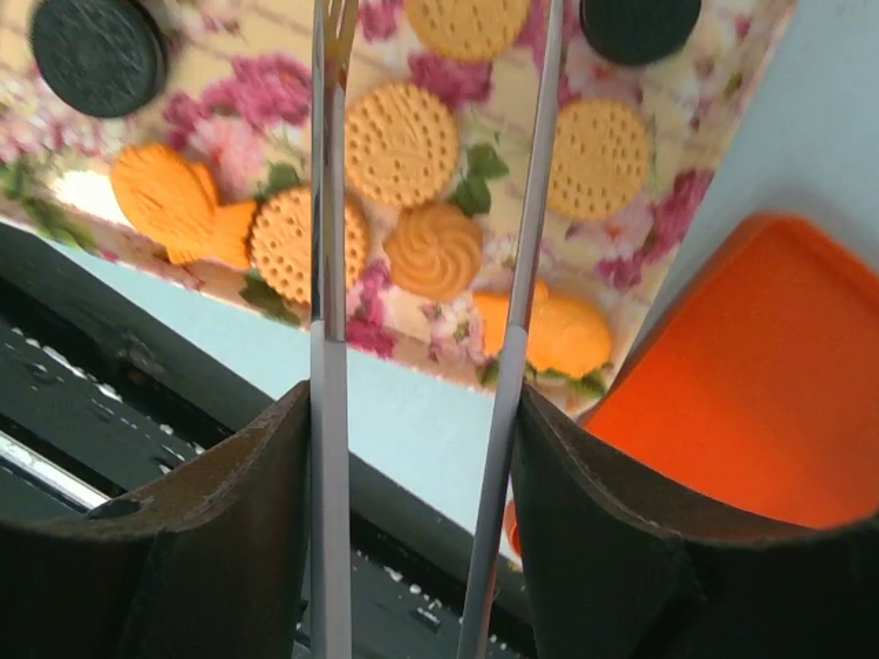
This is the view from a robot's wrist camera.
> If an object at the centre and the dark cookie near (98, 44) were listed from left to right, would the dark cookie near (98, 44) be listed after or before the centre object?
Before.
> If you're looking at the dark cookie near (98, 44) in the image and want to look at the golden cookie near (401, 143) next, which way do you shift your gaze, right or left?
Right.
